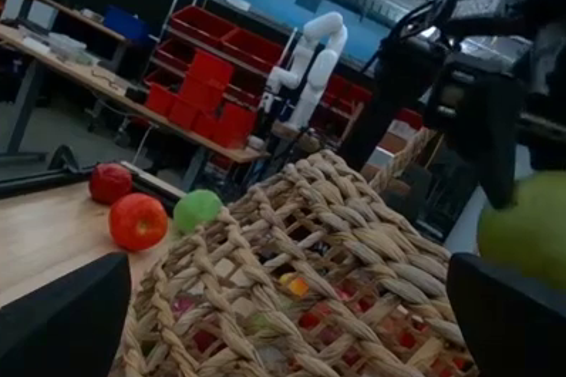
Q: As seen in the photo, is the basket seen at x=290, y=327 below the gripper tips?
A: Yes
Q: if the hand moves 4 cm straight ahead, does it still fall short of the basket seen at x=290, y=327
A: Yes
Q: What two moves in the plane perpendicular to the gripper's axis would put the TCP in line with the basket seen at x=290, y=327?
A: Right 0.3 cm, down 5.1 cm
